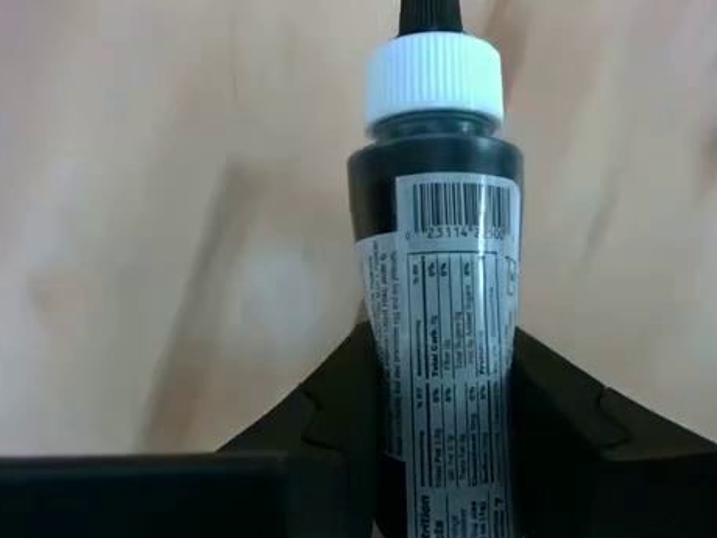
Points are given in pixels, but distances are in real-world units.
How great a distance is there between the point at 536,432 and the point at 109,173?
0.395 ft

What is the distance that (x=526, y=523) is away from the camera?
0.264 ft

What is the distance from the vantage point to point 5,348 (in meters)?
0.134

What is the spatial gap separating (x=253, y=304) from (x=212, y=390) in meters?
0.024

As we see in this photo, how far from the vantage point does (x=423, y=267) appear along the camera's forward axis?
81mm

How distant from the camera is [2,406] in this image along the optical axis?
13.3 cm

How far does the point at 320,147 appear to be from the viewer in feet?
0.445

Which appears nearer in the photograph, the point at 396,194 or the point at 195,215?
the point at 396,194

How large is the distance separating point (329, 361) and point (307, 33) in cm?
9.5

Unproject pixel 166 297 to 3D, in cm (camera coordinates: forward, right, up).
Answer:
(13.4, -4.9, -0.7)

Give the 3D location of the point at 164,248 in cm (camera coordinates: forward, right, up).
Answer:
(13.5, -5.0, 0.5)

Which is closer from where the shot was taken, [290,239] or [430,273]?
[430,273]

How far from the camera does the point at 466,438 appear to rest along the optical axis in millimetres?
79

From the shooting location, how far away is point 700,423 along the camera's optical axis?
12.9 cm

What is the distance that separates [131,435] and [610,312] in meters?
0.128

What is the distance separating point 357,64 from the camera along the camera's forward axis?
0.448 ft

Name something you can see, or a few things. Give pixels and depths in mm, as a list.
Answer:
- black tube [441, 301]: 81 mm
